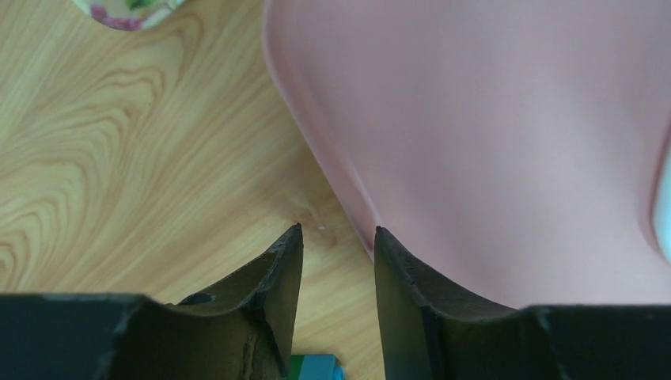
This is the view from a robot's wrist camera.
Behind the spot at (554, 235), at a greater camera distance, sits the spot at (155, 249), by four centimetres.
The spot at (467, 189) has a depth from the camera of fifteen centimetres.
The distance between the lens and the spot at (258, 153) is sixteen centimetres.
As far as I can tell, the spot at (407, 301) is eight centimetres from the camera.
The camera sees the spot at (110, 20) at a depth of twelve centimetres.
From where the picture was taken, the spot at (571, 59) is about twelve centimetres away.
